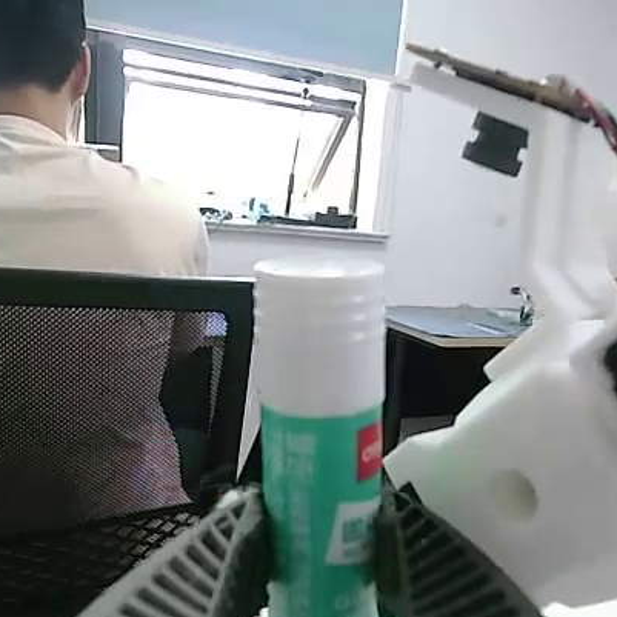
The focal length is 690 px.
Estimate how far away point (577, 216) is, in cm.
15.9
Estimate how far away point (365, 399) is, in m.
0.112
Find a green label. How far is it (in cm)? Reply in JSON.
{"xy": [320, 460], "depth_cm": 11.1}
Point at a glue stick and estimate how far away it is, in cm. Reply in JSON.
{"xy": [317, 308], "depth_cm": 10.6}
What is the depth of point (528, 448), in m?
0.132
